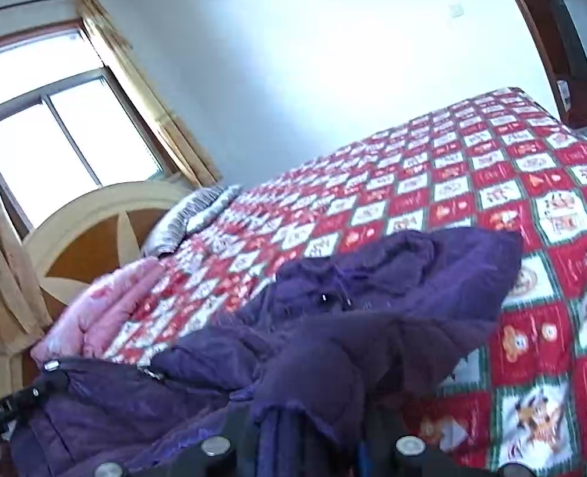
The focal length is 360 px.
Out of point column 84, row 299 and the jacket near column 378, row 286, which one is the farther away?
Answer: Point column 84, row 299 is the farther one.
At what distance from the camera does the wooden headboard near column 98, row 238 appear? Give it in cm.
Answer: The wooden headboard near column 98, row 238 sits about 169.0 centimeters away.
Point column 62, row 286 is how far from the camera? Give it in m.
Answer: About 1.452 meters from the camera.
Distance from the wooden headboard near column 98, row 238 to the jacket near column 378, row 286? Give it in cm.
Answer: About 168.6 centimeters.
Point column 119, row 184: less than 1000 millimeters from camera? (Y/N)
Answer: N.
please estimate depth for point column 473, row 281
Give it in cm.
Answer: Roughly 29.7 centimeters.
